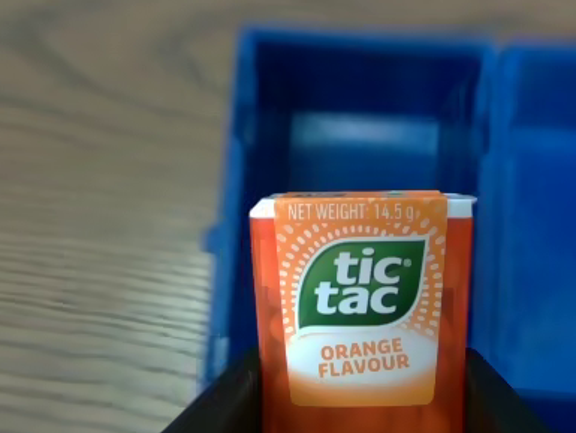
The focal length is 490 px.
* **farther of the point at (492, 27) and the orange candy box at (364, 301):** point at (492, 27)
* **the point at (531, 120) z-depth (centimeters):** 22.7
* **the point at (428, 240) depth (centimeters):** 7.8
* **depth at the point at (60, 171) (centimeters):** 27.9
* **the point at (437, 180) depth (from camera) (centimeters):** 23.9
